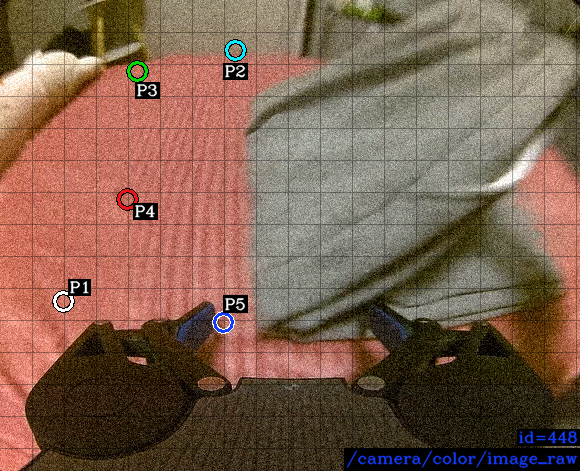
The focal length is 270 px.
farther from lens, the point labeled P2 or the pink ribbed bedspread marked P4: The point labeled P2.
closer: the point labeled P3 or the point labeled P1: The point labeled P1.
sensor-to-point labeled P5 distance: 179 millimeters.
